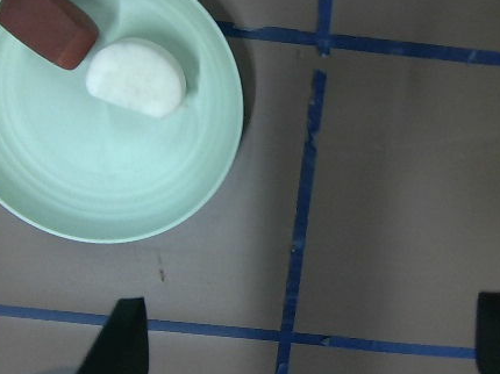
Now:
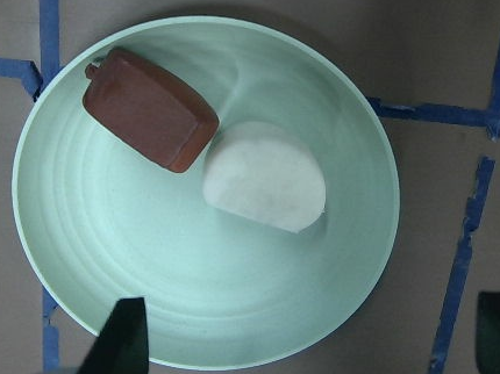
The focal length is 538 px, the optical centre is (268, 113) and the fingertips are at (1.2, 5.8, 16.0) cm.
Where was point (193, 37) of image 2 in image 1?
out of view
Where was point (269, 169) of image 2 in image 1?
[134, 66]
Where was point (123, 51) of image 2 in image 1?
out of view
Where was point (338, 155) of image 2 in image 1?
[200, 66]
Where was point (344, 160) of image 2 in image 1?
[204, 70]
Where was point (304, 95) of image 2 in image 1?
[171, 18]
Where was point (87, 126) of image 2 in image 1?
[5, 42]
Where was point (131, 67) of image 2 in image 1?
out of view
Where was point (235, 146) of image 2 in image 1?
[108, 48]
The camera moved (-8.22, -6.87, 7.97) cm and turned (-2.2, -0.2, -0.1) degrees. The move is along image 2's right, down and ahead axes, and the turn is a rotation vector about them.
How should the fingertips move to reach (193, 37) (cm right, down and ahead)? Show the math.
In image 1: out of view, so can't triangulate
Depth by eye: about 26.5 cm
Right of the camera = (x - centre x) * depth / focal length = (193 - 268) * 26.5 / 538 = -3.7 cm
Down from the camera = (y - centre y) * depth / focal length = (37 - 113) * 26.5 / 538 = -3.7 cm
Offset = (right, down, depth) - fingertips = (-3.7, -3.7, 26.5) - (1.2, 5.8, 16.0) = (-4.9, -9.5, 10.5) cm
Would the fingertips close on that exact spot? no
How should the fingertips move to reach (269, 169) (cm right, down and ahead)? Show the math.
In image 1: (134, 66)
Lens distortion: small
With the camera's turn undone = (134, 66) rotated by (2.2, 0.2, 0.1) degrees = (136, 45)
Disparity in x = 136 - 269 = -133 px
Pixels from centre = 136 - 268 = -132 px
Depth = (focal length * move right - pixels from centre * move ahead) / disparity = (538 * (-8.22) - (-132) * 7.97) / (-133) = (-4422.36 - (-1052.04)) / (-133) = -3370.32 / (-133) = 25.3 cm
Right of the camera = (x - centre x) * depth / focal length = (269 - 268) * 25.3 / 538 = 0.0 cm
Down from the camera = (y - centre y) * depth / focal length = (169 - 113) * 25.3 / 538 = 2.6 cm
Offset = (right, down, depth) - fingertips = (0.0, 2.6, 25.3) - (1.2, 5.8, 16.0) = (-1.2, -3.2, 9.3) cm
Would the fingertips close on that exact spot? no
